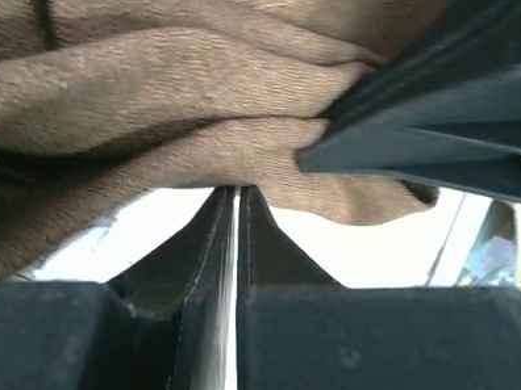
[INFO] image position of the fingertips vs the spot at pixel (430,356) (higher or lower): higher
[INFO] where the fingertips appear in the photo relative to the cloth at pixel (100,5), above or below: below
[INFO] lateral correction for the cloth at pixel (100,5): left
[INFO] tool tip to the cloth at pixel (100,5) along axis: 7mm
